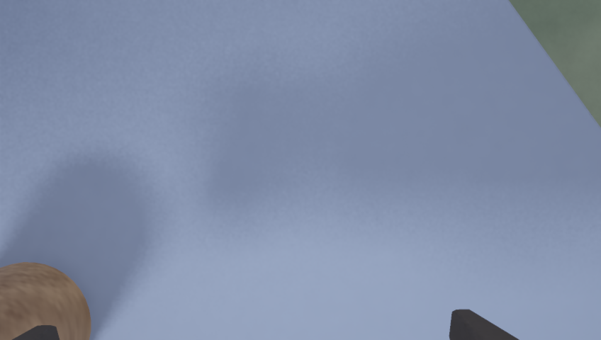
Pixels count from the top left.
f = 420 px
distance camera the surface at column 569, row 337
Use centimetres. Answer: 15 cm
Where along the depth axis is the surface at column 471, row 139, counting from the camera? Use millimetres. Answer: 154 mm
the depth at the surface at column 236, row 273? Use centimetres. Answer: 15 cm
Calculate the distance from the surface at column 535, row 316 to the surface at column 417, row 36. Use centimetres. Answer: 11 cm
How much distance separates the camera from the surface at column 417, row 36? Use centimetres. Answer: 15 cm
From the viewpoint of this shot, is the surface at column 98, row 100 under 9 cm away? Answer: No
